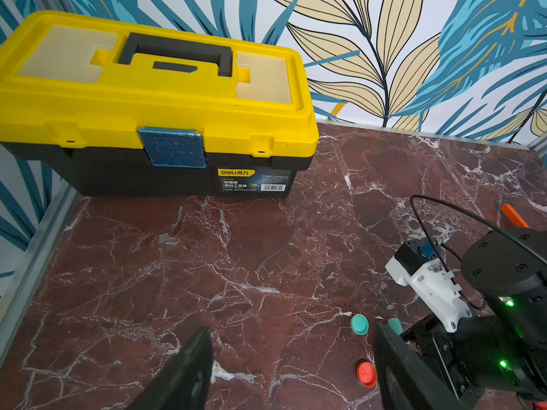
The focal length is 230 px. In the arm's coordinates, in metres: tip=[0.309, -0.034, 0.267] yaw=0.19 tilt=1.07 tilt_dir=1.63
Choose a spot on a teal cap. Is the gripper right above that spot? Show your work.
Teal cap: pixel (359, 320)
Going straight down, the gripper lands at: (248, 356)
Error right in the image ≈ 0.161 m
Error up in the image ≈ 0.043 m
Image right, in the arm's axes = (cos(yaw), sin(yaw)) = (cos(0.19), sin(0.19)) = (0.982, 0.189)
Image up, in the arm's axes = (-sin(yaw), cos(yaw)) = (-0.189, 0.982)
Move = error right × image right + error up × image up = 0.161 × (0.982, 0.189) + 0.043 × (-0.189, 0.982) = (0.150, 0.073) m
Goal = tip + move = (0.309, -0.034) + (0.150, 0.073) = (0.459, 0.039) m
Length of the move = √(0.150² + 0.073²) = 0.167 m
Lined up (within 0.02 m)? 0.167 ≥ 0.02, so no
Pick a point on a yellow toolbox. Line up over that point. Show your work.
Yellow toolbox: pixel (147, 110)
Going straight down, the gripper lands at: (248, 356)
Error right in the image ≈ -0.142 m
Error up in the image ≈ 0.205 m
Image right, in the arm's axes = (cos(yaw), sin(yaw)) = (cos(0.19), sin(0.19)) = (0.982, 0.189)
Image up, in the arm's axes = (-sin(yaw), cos(yaw)) = (-0.189, 0.982)
Move = error right × image right + error up × image up = -0.142 × (0.982, 0.189) + 0.205 × (-0.189, 0.982) = (-0.178, 0.174) m
Goal = tip + move = (0.309, -0.034) + (-0.178, 0.174) = (0.131, 0.140) m
Length of the move = √((-0.178)² + 0.174²) = 0.249 m
Lined up before the move (within 0.02 m)? 0.249 ≥ 0.02, so no
